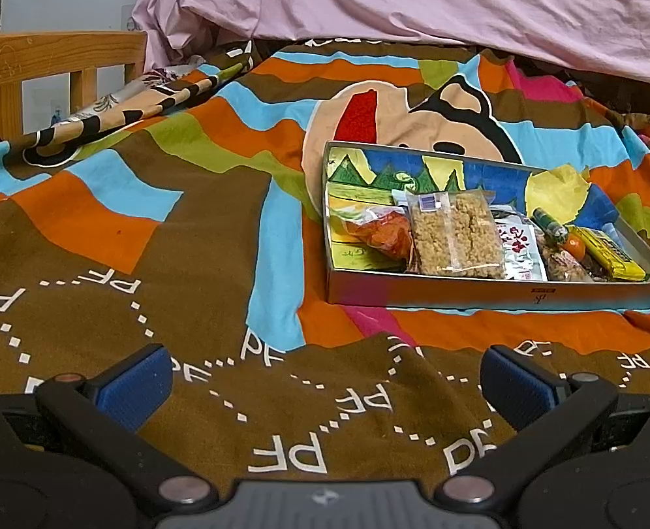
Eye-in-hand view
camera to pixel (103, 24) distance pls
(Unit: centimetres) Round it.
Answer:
103 centimetres
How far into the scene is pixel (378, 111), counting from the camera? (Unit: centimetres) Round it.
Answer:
61 centimetres
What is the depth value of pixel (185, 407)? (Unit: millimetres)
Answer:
189 millimetres
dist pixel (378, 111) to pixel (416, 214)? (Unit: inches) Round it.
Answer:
9 inches
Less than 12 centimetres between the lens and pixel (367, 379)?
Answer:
no
